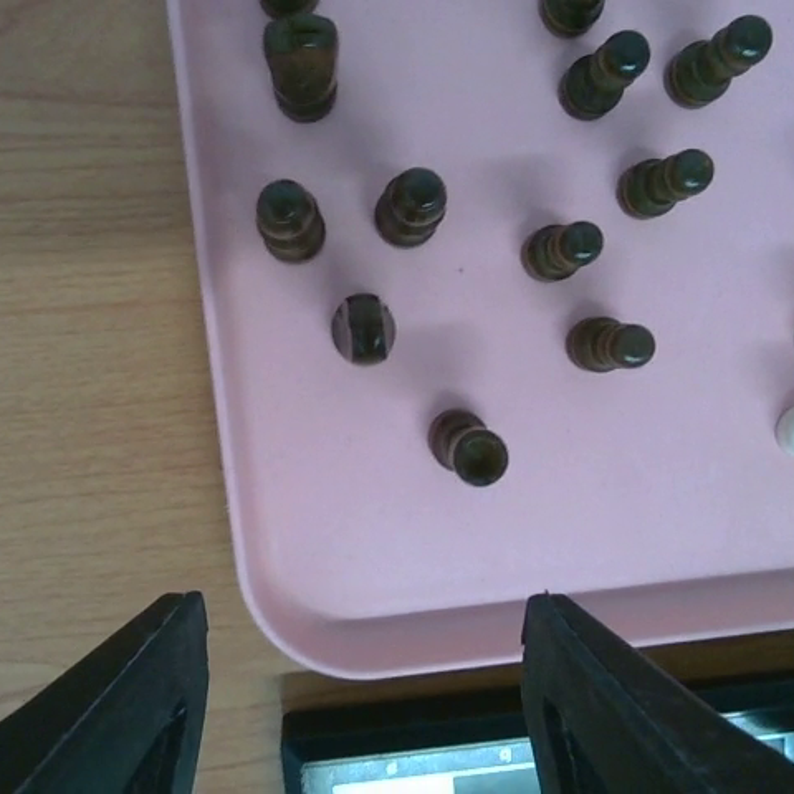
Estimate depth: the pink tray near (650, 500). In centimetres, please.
Approximately 18.6cm.
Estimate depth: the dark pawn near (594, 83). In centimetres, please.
Approximately 15.9cm.
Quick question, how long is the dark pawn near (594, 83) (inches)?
Approximately 1.0in.
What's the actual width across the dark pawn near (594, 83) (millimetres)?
Approximately 12mm.
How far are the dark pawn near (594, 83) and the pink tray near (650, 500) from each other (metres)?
Approximately 0.114m.
